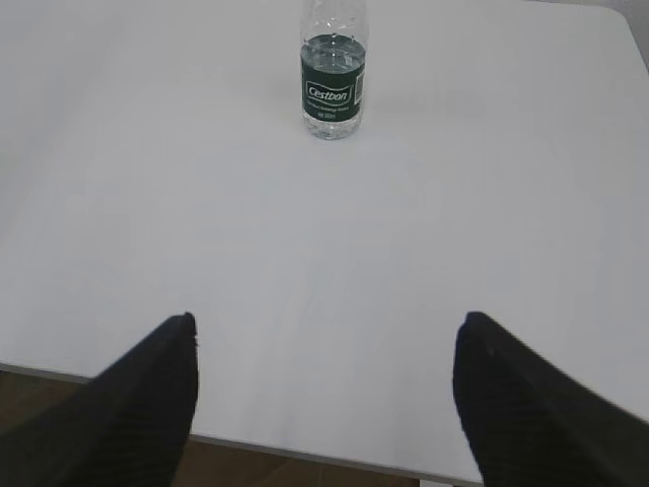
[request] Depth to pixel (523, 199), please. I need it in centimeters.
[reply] I'd say 44.7 centimeters.
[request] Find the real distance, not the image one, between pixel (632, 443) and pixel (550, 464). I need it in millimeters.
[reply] roughly 12 millimeters
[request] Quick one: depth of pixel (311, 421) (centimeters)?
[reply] 32.7 centimeters, roughly.
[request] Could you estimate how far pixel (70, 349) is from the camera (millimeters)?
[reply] About 355 millimeters from the camera.
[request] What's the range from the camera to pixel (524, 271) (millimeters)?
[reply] Looks like 401 millimeters.
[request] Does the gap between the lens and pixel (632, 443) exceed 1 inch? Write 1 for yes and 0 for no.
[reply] 1
